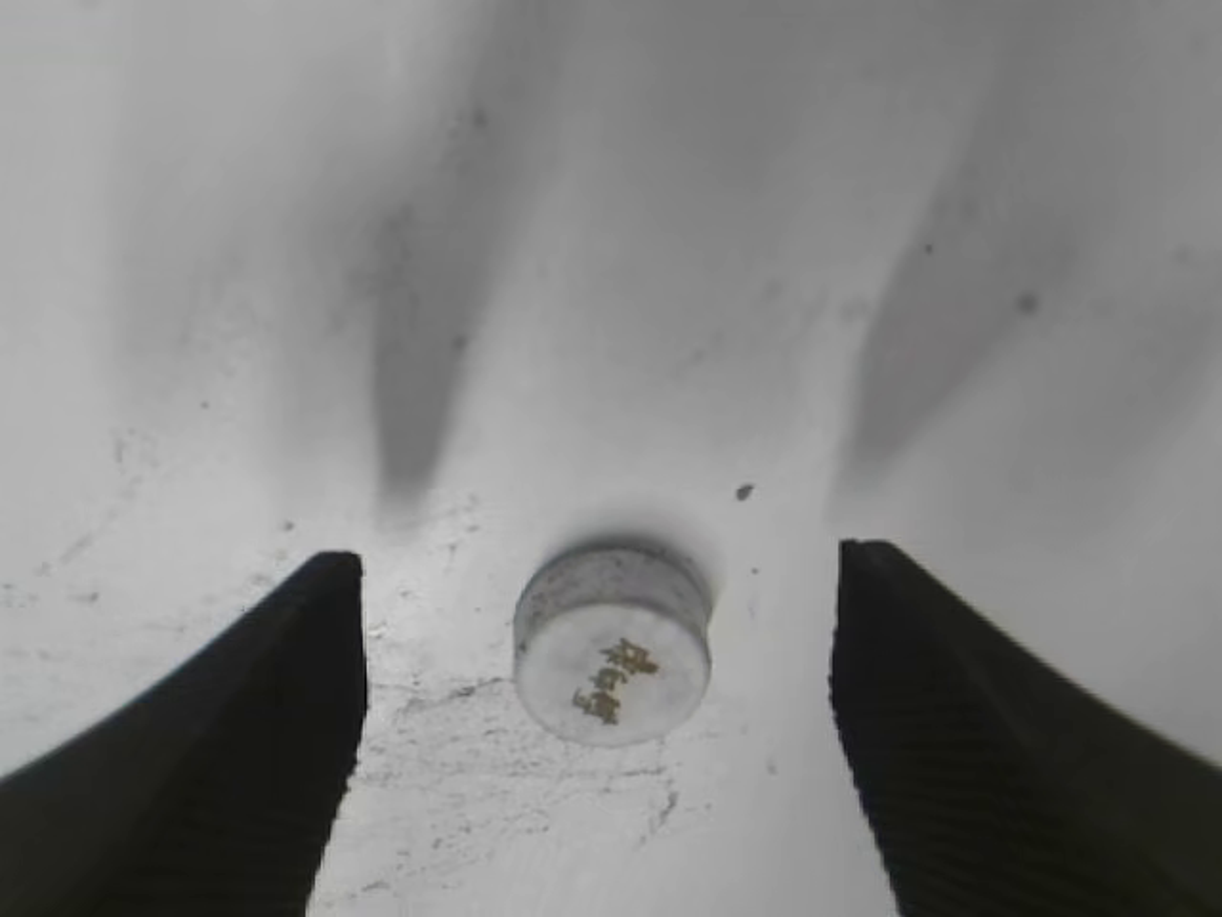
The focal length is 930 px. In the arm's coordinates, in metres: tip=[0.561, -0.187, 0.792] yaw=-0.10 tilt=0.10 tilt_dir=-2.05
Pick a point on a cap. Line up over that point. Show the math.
Cap: at (611, 642)
Where the gripper would land: (608, 567)
Error right in the picture ≈ 0.000 m
Error up in the picture ≈ -0.010 m
Picture right, in the arm's axes = (cos(yaw), sin(yaw)) = (cos(-0.10), sin(-0.10)) = (0.995, -0.100)
Picture up, in the arm's axes = (-sin(yaw), cos(yaw)) = (0.100, 0.995)
Move = error right × picture right + error up × picture up = 0.000 × (0.995, -0.100) + (-0.010) × (0.100, 0.995) = (-0.001, -0.010) m
Target = tip + move = (0.561, -0.187) + (-0.001, -0.010) = (0.560, -0.197) m
Length of the move = √((-0.001)² + (-0.010)²) = 0.010 m
Lined up already (within 0.02 m)? 0.010 < 0.02, so yes
